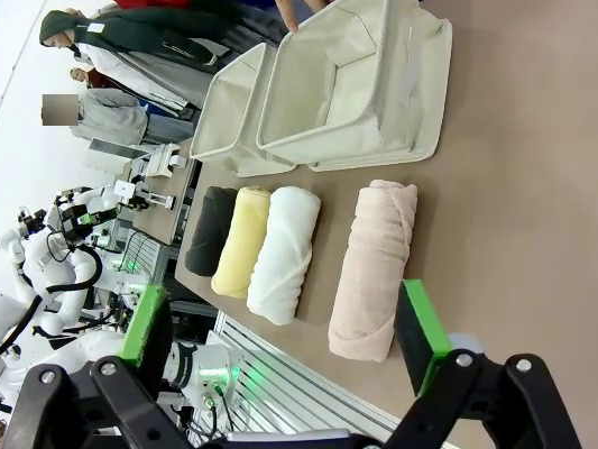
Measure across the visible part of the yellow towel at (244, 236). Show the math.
Real span ≈ 20.7 cm
Opposite edges: (227, 294), (259, 189)
Span in pixels = √((259 − 227)² + (294 − 189)²) = 110 px
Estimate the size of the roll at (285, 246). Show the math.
Real span ≈ 20.7 cm
Opposite edges: (268, 319), (300, 188)
Span in pixels = √((300 − 268)² + (319 − 188)²) = 135 px
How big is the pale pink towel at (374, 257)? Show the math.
Real span ≈ 20.9 cm
Opposite edges: (355, 358), (389, 182)
Span in pixels = √((389 − 355)² + (358 − 182)²) = 179 px
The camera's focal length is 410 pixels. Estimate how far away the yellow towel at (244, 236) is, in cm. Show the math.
Distance from the camera = focal length × real span / span in pixels = 410 × 20.7 / 110 = 77.2 cm
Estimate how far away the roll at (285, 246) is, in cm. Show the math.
Distance from the camera = focal length × real span / span in pixels = 410 × 20.7 / 135 = 62.9 cm
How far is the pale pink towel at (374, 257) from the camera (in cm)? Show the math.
Distance from the camera = focal length × real span / span in pixels = 410 × 20.9 / 179 = 47.9 cm
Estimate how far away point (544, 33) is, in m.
0.393
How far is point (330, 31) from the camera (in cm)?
65.1
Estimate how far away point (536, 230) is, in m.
0.357
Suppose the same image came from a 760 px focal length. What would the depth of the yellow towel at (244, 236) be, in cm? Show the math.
Distance from the camera = focal length × real span / span in pixels = 760 × 20.7 / 110 = 143.0 cm
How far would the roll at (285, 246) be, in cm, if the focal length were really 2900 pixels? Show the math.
Distance from the camera = focal length × real span / span in pixels = 2900 × 20.7 / 135 = 444.7 cm
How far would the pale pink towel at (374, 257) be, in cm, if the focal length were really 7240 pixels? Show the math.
Distance from the camera = focal length × real span / span in pixels = 7240 × 20.9 / 179 = 845.3 cm
